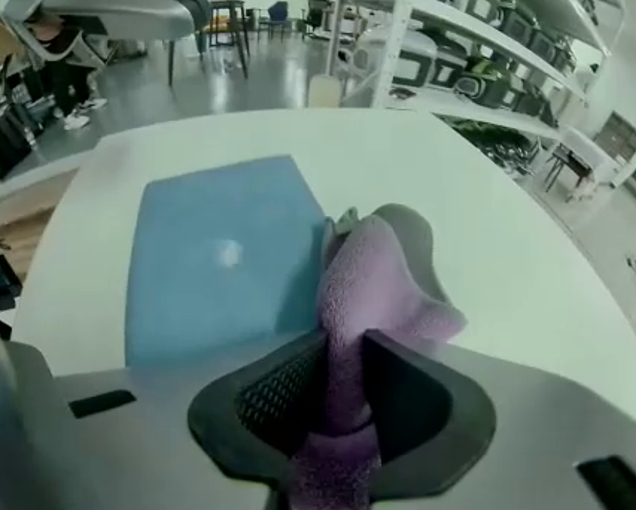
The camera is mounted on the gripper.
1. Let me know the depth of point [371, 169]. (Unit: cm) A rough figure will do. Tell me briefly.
Around 24 centimetres.
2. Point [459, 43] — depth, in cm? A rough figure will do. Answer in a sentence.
The depth is 70 centimetres.
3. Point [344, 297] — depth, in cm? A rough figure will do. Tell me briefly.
Maybe 11 centimetres.
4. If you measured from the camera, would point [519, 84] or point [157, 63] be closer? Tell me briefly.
Point [519, 84], by the look of it.
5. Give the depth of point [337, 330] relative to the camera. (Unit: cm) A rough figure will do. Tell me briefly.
Depth: 11 centimetres.
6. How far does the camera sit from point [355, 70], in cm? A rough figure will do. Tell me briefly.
Around 76 centimetres.
